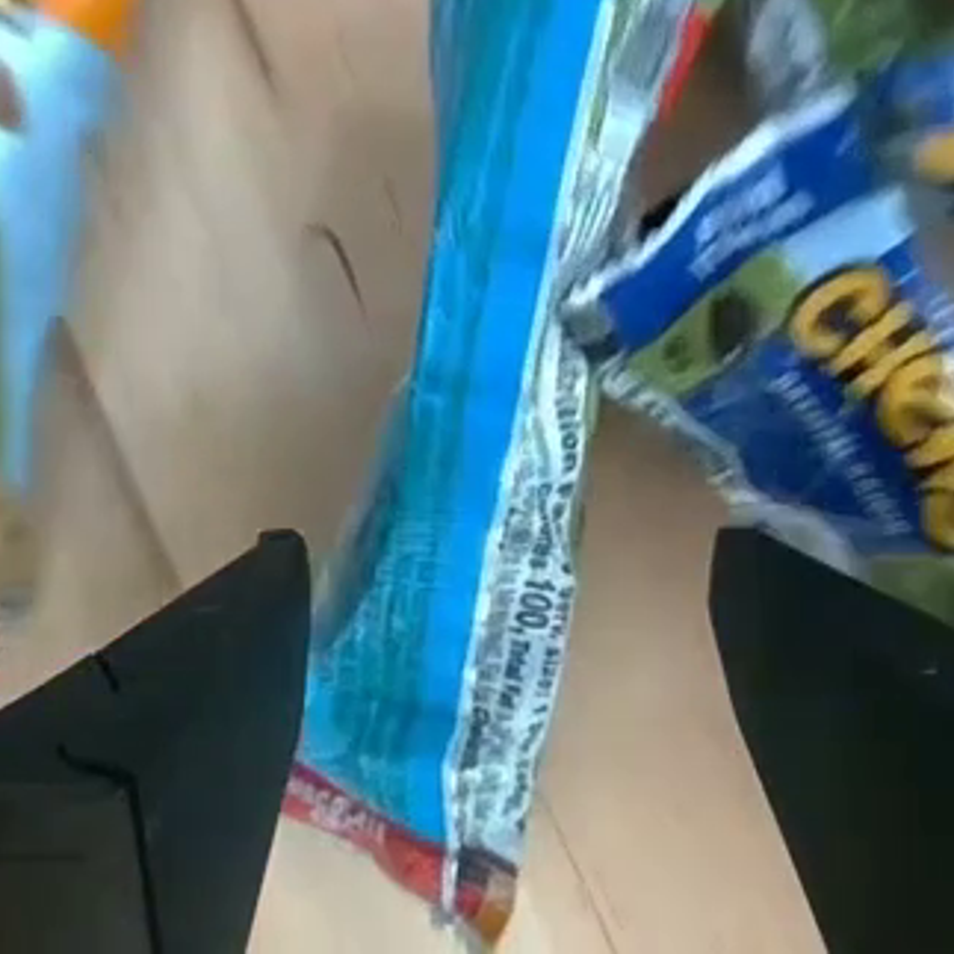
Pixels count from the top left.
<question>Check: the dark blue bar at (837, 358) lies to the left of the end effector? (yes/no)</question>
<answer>No</answer>
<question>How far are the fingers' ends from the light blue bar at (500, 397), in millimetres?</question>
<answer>Distance is 25 mm.</answer>
